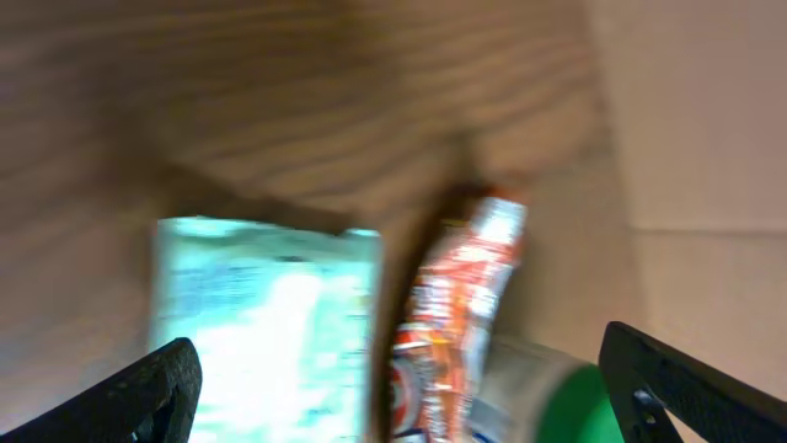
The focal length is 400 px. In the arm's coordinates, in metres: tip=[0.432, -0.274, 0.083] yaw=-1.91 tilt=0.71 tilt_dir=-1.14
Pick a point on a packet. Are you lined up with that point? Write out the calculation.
Packet: pixel (440, 339)
Spot straight below the gripper: (299, 317)
Gap right in the picture ≈ 0.069 m
Gap up in the picture ≈ -0.018 m
Picture right, in the arm's axes = (cos(yaw), sin(yaw)) = (cos(-1.91), sin(-1.91)) = (-0.333, -0.943)
Picture up, in the arm's axes = (-sin(yaw), cos(yaw)) = (0.943, -0.333)
Move = gap right * picture right + gap up * picture up = 0.069 * (-0.333, -0.943) + (-0.018) * (0.943, -0.333) = (-0.040, -0.059) m
Goal = tip + move = (0.432, -0.274) + (-0.040, -0.059) = (0.392, -0.333) m
Length of the move = sqrt((-0.040)^2 + (-0.059)^2) = 0.071 m
Lined up (within 0.02 m)? 0.071 >= 0.02, so no
